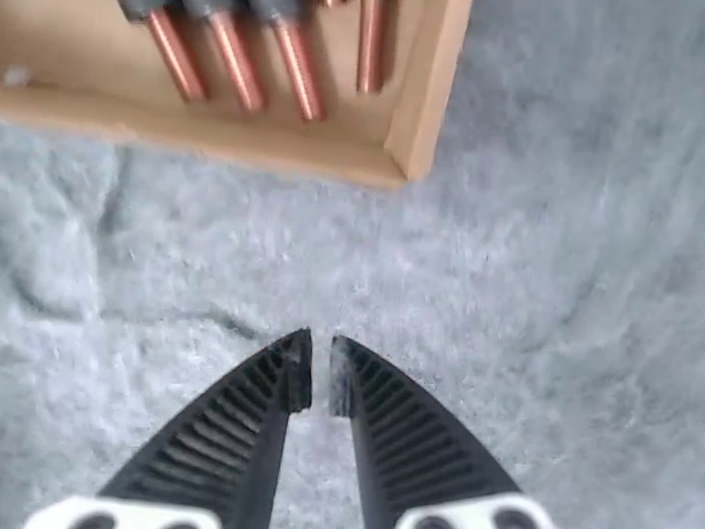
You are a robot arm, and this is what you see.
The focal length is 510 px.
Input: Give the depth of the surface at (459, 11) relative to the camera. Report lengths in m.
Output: 0.134
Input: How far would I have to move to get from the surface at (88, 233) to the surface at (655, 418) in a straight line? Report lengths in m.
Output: 0.231
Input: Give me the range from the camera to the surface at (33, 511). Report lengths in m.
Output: 0.238
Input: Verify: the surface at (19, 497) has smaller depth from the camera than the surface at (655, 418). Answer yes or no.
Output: no
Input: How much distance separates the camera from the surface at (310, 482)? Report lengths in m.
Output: 0.221
